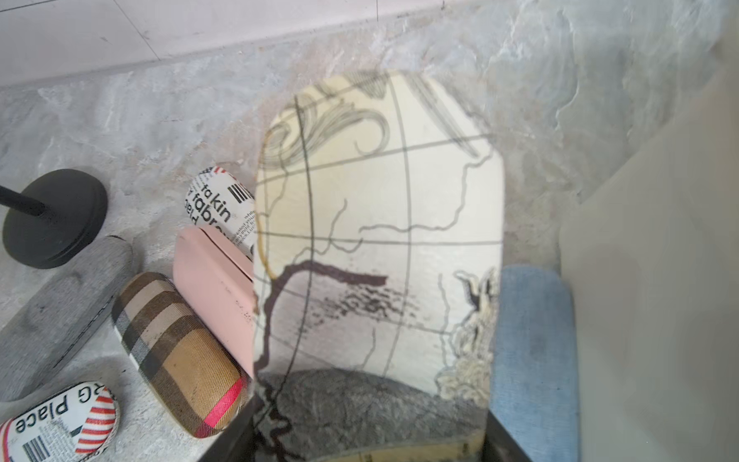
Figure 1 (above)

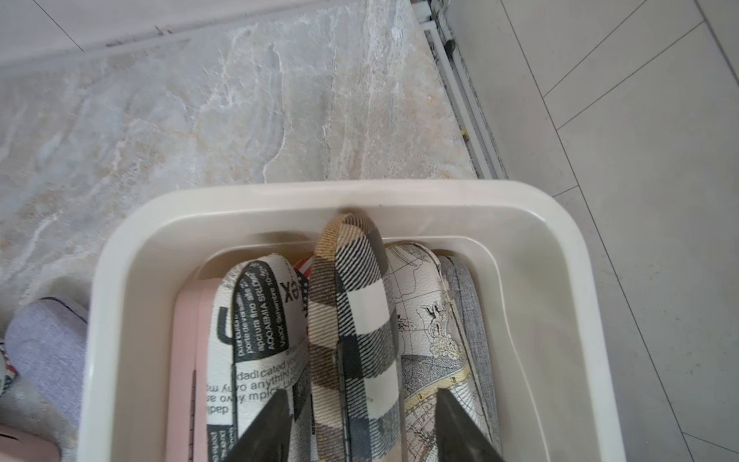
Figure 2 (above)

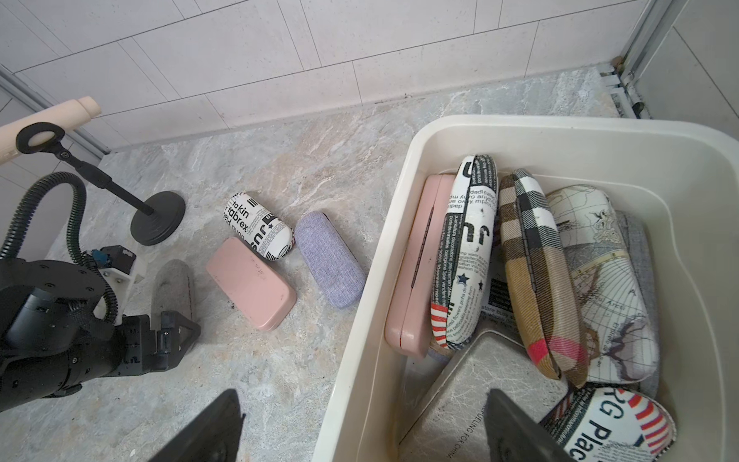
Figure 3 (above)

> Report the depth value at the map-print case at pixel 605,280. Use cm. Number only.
21.4
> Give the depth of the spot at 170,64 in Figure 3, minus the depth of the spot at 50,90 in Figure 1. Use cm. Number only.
13.5
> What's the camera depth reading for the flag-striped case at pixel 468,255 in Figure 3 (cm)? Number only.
21.4
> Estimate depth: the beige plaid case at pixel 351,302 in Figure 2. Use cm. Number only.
9.9
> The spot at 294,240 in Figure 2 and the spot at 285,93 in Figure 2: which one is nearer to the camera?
spot at 294,240 in Figure 2
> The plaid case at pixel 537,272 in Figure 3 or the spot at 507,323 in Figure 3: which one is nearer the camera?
plaid case at pixel 537,272 in Figure 3
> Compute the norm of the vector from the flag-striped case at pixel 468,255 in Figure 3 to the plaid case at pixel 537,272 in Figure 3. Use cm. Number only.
4.6
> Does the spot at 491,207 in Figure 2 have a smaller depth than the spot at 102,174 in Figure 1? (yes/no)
yes
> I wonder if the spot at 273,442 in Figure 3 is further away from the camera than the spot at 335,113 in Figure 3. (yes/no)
no
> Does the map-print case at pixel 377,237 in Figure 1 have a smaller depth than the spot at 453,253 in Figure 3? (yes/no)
yes
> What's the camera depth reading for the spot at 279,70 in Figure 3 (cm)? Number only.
54.2
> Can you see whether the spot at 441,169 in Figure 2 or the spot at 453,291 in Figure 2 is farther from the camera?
spot at 441,169 in Figure 2
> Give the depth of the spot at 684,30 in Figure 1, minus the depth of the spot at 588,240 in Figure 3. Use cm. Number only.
10.7
